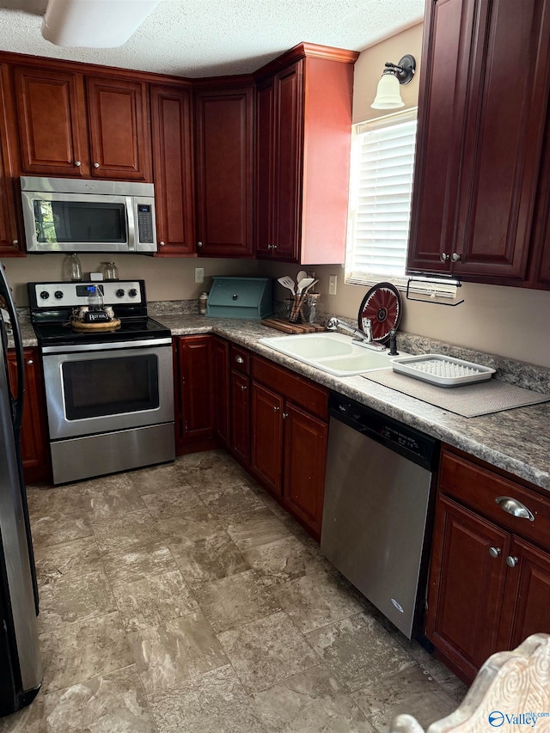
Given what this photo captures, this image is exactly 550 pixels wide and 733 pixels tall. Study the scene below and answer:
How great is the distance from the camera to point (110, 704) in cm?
162

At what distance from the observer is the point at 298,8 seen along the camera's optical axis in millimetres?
2156

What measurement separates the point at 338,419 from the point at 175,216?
1.94 m

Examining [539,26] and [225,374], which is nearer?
[539,26]

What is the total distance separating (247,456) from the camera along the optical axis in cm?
306

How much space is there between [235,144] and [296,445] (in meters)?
1.95

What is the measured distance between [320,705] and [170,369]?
79.1 inches

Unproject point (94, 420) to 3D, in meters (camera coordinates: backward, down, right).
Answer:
(-3.01, 0.31, -1.05)

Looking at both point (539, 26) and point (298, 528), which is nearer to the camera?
point (539, 26)

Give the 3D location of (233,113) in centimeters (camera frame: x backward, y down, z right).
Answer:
(-320, -156, -26)

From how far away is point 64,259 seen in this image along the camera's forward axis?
10.9 ft

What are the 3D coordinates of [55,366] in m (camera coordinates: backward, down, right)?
(-2.83, 0.00, -1.20)

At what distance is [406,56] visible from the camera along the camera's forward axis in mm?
2389

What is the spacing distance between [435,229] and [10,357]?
2.26 metres

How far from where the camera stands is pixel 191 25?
234cm

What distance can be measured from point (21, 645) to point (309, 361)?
58.8 inches

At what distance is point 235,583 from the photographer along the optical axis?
2.20 meters

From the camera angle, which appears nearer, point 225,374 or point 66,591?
point 66,591

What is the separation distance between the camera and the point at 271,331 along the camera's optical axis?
10.1 feet

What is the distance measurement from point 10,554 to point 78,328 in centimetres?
175

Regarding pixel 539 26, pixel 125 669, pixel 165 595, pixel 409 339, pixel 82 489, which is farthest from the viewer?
pixel 82 489

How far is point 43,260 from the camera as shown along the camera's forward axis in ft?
10.8

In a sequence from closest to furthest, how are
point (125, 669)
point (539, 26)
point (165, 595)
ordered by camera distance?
point (539, 26)
point (125, 669)
point (165, 595)
